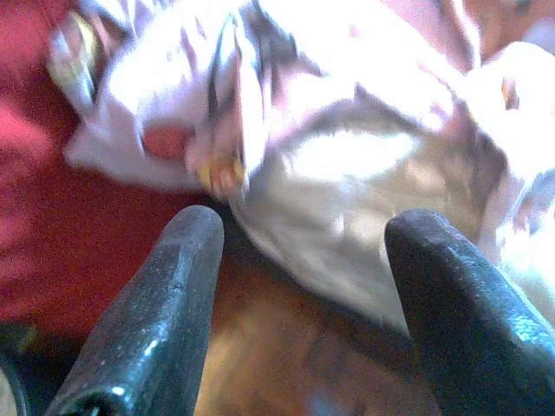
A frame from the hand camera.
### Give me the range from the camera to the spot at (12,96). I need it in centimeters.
I'd say 29.6 centimeters.

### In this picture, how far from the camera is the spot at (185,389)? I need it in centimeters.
Close to 6.5 centimeters.

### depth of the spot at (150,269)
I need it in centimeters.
6.7 centimeters or so.

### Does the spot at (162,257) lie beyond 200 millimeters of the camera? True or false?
False

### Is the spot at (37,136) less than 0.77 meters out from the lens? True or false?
True

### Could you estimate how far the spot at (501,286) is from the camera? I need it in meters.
Its depth is about 0.062 meters.

